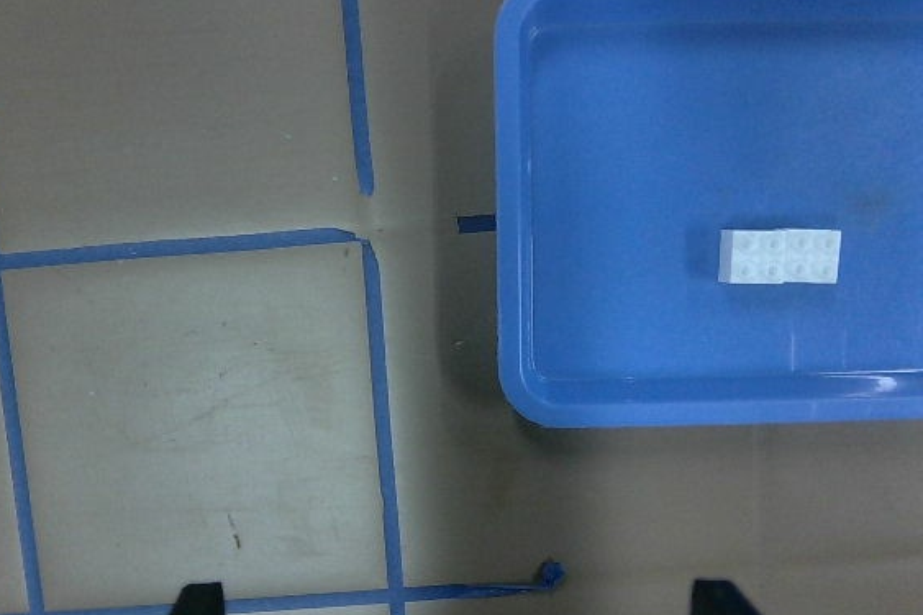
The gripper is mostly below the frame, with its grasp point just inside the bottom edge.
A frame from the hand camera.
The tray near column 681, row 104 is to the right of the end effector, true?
yes
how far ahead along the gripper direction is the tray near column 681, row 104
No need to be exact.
32 centimetres
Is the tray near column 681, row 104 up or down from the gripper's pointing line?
up
